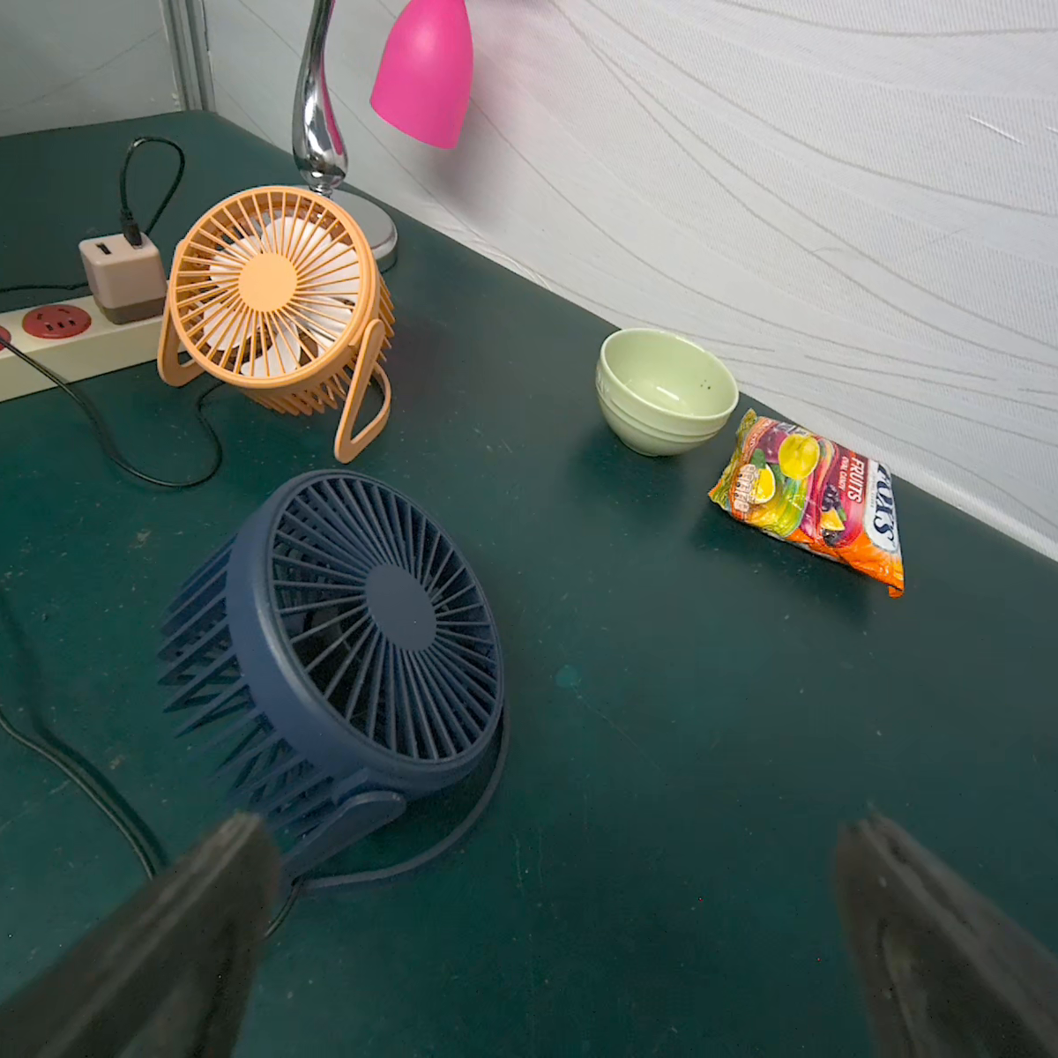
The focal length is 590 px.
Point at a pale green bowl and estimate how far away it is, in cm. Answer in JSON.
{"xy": [663, 383], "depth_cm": 52.7}
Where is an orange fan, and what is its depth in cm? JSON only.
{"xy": [281, 317], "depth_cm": 37.7}
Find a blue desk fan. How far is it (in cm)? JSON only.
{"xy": [328, 633], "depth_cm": 21.3}
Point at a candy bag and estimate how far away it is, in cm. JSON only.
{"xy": [799, 487], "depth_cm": 46.1}
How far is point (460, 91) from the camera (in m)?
0.534
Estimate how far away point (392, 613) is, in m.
0.240
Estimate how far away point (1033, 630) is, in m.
0.485
